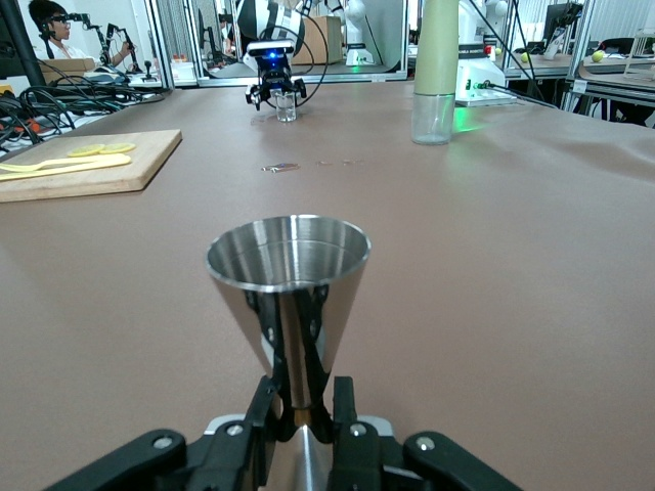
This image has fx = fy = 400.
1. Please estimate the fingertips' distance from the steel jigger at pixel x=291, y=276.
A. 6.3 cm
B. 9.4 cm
A
